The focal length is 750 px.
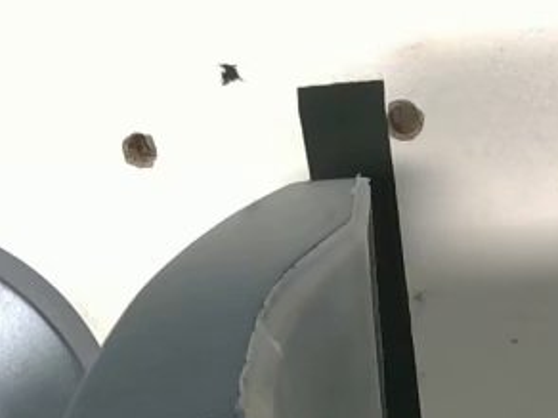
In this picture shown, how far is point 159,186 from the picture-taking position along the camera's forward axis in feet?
0.620

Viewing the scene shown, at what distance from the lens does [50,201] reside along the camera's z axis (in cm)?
19.6

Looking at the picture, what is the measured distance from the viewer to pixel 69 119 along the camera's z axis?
7.38 inches

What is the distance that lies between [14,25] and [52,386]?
9.1 cm

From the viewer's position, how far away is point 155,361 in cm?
8.4

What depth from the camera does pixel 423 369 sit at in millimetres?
192

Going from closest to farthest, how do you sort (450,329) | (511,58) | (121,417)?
(121,417), (511,58), (450,329)

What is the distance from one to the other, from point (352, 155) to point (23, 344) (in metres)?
0.097

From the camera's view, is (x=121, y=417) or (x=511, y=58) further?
(x=511, y=58)

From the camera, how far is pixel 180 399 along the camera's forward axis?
7.8 cm

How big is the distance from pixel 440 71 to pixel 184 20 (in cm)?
5.9

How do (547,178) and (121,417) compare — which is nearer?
(121,417)

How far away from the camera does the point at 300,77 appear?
17.4 centimetres

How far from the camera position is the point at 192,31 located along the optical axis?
0.175 m

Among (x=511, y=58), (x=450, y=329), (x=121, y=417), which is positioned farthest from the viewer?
(x=450, y=329)

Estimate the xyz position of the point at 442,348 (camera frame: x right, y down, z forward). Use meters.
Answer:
(0.043, 0.036, 0.189)

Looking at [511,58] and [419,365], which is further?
[419,365]

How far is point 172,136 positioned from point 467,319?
86 mm

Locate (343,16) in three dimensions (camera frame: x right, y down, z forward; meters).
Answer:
(0.014, -0.042, 0.167)

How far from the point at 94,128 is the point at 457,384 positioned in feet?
0.369

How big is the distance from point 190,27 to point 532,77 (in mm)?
78

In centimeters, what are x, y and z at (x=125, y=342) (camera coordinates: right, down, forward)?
(-1.8, 1.6, 8.8)

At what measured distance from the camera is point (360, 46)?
169 millimetres
